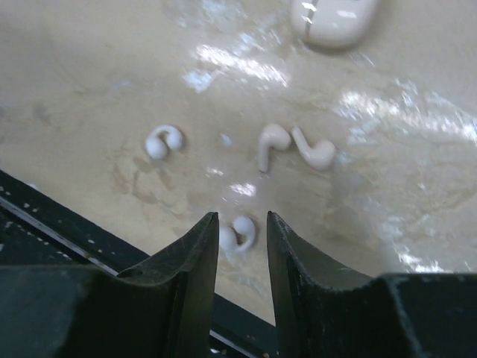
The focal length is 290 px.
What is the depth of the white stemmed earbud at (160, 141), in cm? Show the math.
Actual size: about 2.7 cm
Opposite edges: (146, 149), (180, 132)
Apparent size = sqrt((180 - 146)^2 + (149 - 132)^2) = 38 px
Distance = focal length * actual size / apparent size = 290 * 2.7 / 38 = 20.6 cm
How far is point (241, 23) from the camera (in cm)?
19.1
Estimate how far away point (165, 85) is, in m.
0.21
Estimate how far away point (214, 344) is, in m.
0.22
